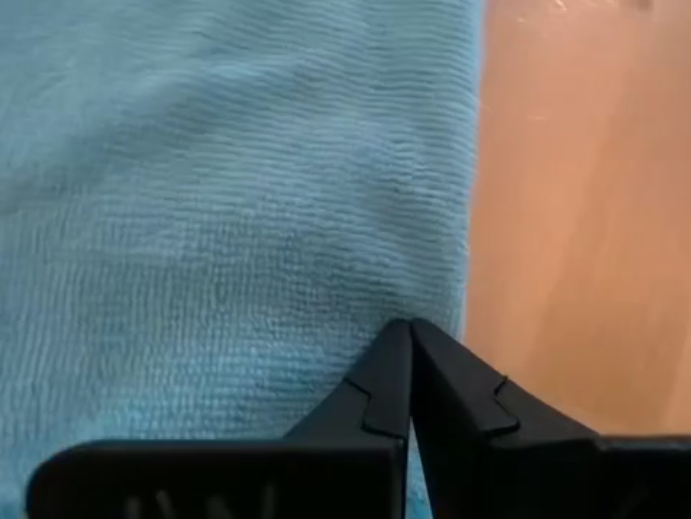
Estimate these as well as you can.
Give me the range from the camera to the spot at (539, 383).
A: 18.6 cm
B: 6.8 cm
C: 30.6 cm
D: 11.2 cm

D

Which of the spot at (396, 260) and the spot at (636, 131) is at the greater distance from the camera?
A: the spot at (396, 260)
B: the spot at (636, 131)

B

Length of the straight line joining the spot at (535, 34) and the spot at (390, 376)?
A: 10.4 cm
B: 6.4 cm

A

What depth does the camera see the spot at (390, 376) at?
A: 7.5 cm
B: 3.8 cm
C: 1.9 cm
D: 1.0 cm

A

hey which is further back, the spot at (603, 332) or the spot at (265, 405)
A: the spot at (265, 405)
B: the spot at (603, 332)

B

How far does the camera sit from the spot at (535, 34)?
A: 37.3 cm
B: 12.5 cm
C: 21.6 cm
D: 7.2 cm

B

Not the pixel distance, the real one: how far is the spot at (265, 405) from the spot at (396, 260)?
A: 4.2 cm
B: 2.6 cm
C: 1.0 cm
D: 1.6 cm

A

